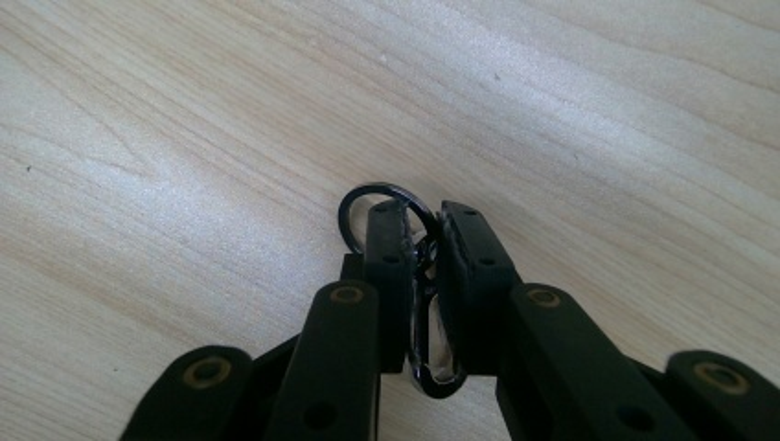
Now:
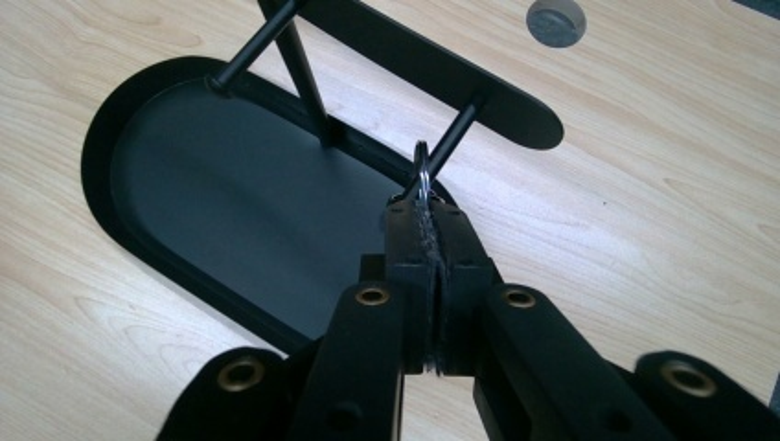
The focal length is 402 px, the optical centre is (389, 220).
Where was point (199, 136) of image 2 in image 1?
out of view
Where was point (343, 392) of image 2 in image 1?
on the gripper
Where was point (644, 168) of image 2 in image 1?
out of view
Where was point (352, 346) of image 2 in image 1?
on the gripper
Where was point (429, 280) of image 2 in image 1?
on the gripper
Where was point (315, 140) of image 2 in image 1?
out of view
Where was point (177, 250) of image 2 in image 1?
out of view
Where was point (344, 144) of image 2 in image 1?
out of view
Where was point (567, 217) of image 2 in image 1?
out of view
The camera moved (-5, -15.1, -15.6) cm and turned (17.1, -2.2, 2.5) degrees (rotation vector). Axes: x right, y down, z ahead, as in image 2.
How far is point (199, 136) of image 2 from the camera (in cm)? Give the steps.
Match in image 1: out of view, so can't triangulate
Estimated depth: about 31.6 cm
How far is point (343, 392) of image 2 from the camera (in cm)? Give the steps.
Match in image 1: it moves with the camera, so can't triangulate
Estimated depth: about 5.2 cm
